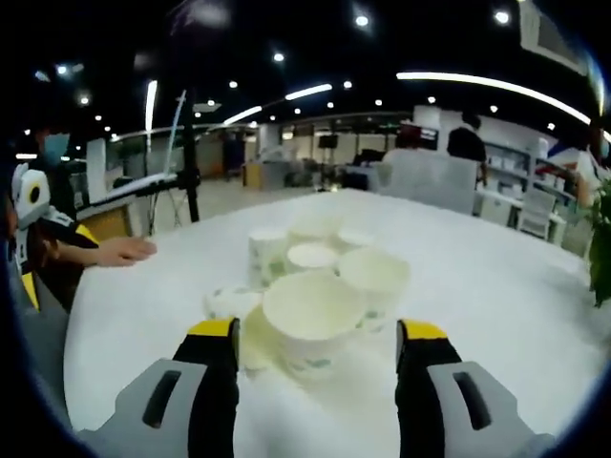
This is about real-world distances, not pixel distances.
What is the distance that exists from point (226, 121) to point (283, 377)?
624.5 centimetres

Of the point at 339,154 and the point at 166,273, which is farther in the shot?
the point at 339,154

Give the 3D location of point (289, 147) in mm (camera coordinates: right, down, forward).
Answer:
(-685, -2337, 5231)

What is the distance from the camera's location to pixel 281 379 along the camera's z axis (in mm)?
144

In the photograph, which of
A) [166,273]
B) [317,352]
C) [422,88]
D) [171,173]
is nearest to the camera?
[317,352]

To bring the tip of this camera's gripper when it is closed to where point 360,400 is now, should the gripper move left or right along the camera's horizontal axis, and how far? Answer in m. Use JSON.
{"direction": "right", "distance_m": 0.027}

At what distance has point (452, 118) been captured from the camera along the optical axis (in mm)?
3333

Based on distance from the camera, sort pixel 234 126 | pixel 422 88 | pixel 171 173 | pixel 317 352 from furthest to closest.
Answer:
pixel 234 126
pixel 422 88
pixel 171 173
pixel 317 352

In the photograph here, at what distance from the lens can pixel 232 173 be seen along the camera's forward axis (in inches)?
209.17

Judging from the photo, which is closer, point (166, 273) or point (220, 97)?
point (166, 273)

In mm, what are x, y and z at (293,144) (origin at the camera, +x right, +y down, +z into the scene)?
(-585, -2439, 5264)

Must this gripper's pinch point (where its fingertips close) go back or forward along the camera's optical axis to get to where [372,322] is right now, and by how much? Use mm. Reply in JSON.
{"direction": "forward", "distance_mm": 45}

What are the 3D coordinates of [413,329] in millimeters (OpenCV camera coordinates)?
(51, 50, 85)

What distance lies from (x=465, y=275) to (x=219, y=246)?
1.630 feet

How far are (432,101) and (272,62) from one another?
134.14 inches

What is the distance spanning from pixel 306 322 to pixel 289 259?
80 mm

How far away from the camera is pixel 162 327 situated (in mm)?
175

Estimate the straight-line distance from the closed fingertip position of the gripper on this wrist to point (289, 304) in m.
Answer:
0.030

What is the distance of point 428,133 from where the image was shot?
7.345 feet

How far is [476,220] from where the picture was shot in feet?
2.115

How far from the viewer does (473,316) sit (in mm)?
197

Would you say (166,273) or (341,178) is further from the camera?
(341,178)

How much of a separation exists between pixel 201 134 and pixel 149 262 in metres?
6.045

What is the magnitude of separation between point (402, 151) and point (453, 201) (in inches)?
14.74

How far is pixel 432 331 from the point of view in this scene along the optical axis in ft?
0.265

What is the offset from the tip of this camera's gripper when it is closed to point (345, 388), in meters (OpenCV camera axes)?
(0.015, 0.082, 0.008)

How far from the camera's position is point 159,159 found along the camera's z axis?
14.530 feet
